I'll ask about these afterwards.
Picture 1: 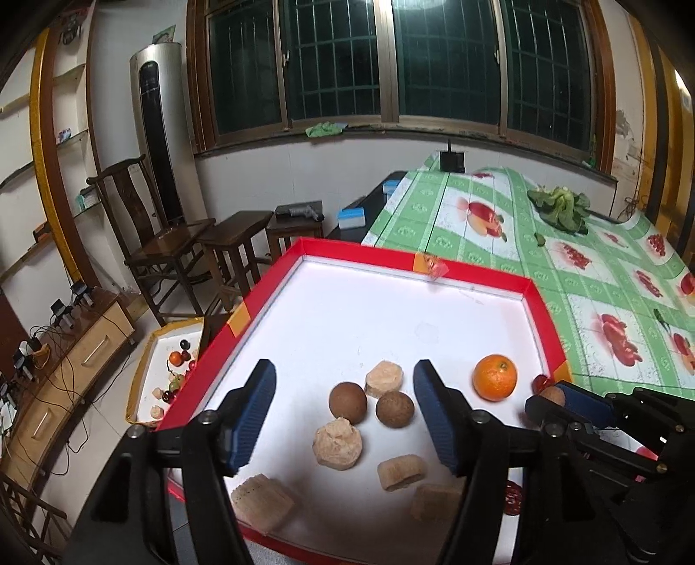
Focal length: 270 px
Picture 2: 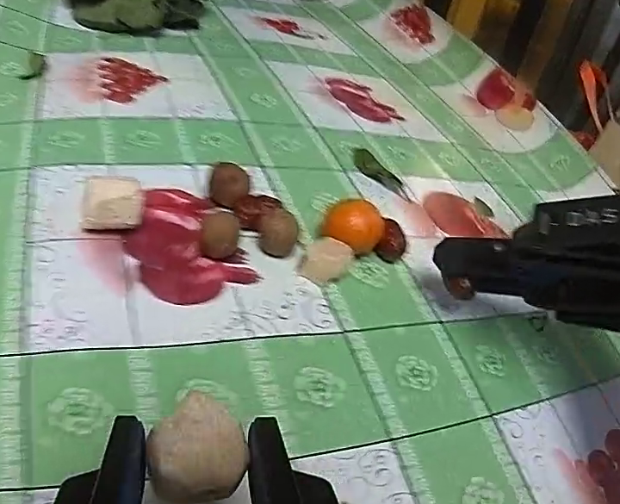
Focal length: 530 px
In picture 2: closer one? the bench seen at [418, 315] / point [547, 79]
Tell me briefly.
The bench seen at [418, 315] is closer to the camera.
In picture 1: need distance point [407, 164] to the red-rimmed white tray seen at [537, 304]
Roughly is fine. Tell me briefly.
About 124 centimetres apart.
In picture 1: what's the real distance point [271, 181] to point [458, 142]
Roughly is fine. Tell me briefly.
That's roughly 110 centimetres.
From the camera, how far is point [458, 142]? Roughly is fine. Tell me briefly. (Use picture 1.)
I'd estimate 110 centimetres.
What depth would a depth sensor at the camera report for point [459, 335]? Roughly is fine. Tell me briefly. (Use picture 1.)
I'd say 21 centimetres.
